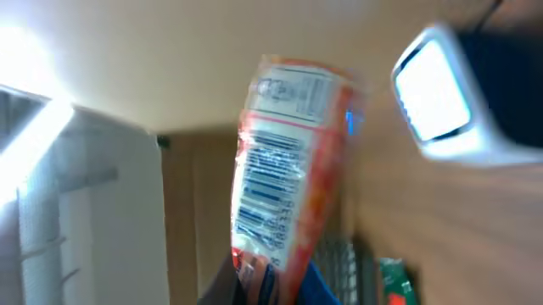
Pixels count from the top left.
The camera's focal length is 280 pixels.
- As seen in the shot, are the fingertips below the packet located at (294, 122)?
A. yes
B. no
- A
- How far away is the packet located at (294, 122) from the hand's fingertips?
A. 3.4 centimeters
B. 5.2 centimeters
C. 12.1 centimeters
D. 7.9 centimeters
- B
